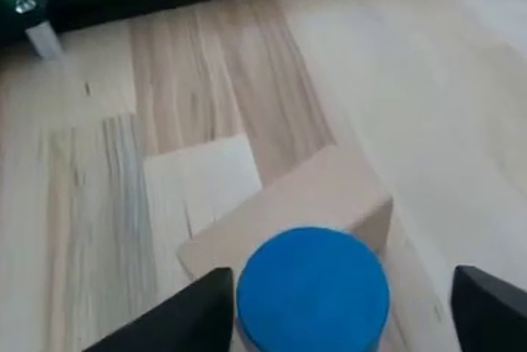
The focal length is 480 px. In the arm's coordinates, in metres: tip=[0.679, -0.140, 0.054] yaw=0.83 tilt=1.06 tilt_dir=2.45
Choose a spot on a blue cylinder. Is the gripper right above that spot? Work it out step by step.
Blue cylinder: at (310, 318)
Spot straight below the gripper: (347, 287)
Error right in the picture ≈ -0.008 m
Error up in the picture ≈ -0.015 m
Picture right, in the arm's axes = (cos(yaw), sin(yaw)) = (cos(0.83), sin(0.83)) = (0.675, 0.738)
Picture up, in the arm's axes = (-sin(yaw), cos(yaw)) = (-0.738, 0.675)
Move = error right × picture right + error up × picture up = -0.008 × (0.675, 0.738) + (-0.015) × (-0.738, 0.675) = (0.006, -0.016) m
Target = tip + move = (0.679, -0.140) + (0.006, -0.016) = (0.685, -0.156) m
Distance to move = √(0.006² + (-0.016)²) = 0.017 m
Lined up (within 0.02 m)? 0.017 < 0.02, so yes
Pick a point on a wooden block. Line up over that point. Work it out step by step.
Wooden block: at (301, 204)
Spot straight below the gripper: (347, 287)
Error right in the picture ≈ -0.013 m
Error up in the picture ≈ 0.036 m
Picture right, in the arm's axes = (cos(yaw), sin(yaw)) = (cos(0.83), sin(0.83)) = (0.675, 0.738)
Picture up, in the arm's axes = (-sin(yaw), cos(yaw)) = (-0.738, 0.675)
Move = error right × picture right + error up × picture up = -0.013 × (0.675, 0.738) + 0.036 × (-0.738, 0.675) = (-0.035, 0.015) m
Target = tip + move = (0.679, -0.140) + (-0.035, 0.015) = (0.644, -0.125) m
Distance to move = √((-0.035)² + 0.015²) = 0.038 m
Lined up to begin with (within 0.02 m)? 0.038 ≥ 0.02, so no
